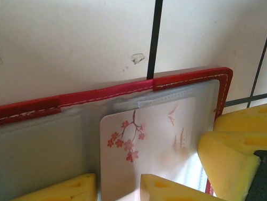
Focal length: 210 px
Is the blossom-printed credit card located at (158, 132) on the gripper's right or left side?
Looks like right.
